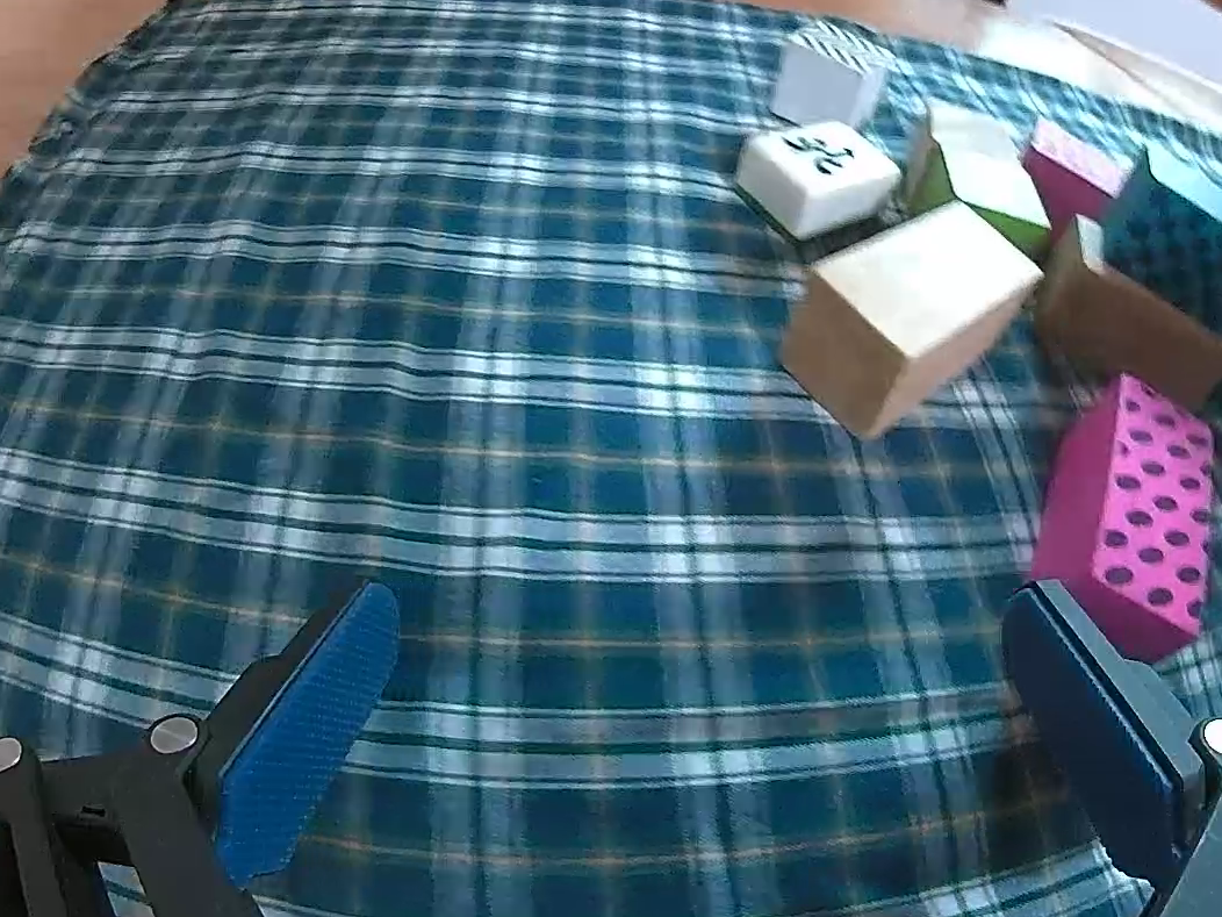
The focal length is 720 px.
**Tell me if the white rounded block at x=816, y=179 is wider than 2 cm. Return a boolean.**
True

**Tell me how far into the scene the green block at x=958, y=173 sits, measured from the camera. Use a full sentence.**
In this image, the depth of the green block at x=958, y=173 is roughly 18.8 cm.

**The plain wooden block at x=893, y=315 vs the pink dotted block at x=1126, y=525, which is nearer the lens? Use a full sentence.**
The nearer to the camera, of the plain wooden block at x=893, y=315 and the pink dotted block at x=1126, y=525, is the pink dotted block.

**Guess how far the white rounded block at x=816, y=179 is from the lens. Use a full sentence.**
The distance from the camera to the white rounded block at x=816, y=179 is 18.7 cm.

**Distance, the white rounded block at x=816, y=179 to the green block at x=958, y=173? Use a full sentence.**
Going straight from the white rounded block at x=816, y=179 to the green block at x=958, y=173 covers 4.2 cm.

